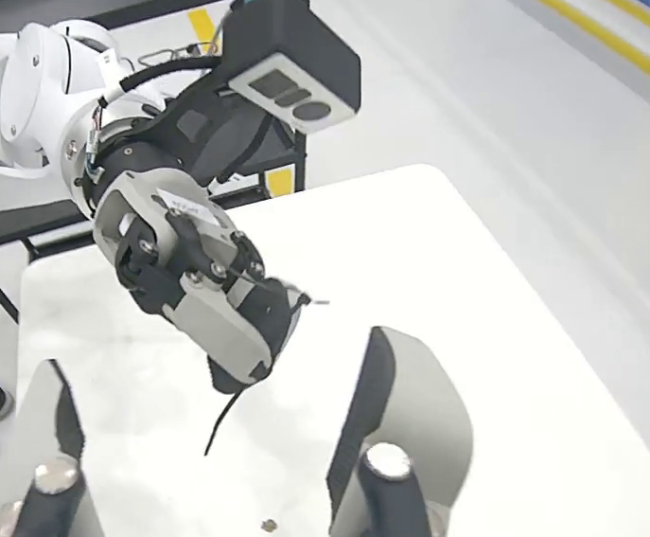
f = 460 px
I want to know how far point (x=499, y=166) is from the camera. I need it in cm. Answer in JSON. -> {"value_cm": 143.8}
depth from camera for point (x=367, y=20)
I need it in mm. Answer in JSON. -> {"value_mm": 1994}
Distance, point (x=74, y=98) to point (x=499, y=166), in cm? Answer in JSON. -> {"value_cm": 134.1}
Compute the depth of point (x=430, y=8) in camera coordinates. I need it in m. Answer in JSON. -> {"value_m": 2.046}
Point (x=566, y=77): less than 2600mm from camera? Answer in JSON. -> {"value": true}
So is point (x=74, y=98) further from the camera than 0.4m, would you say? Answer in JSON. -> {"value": false}
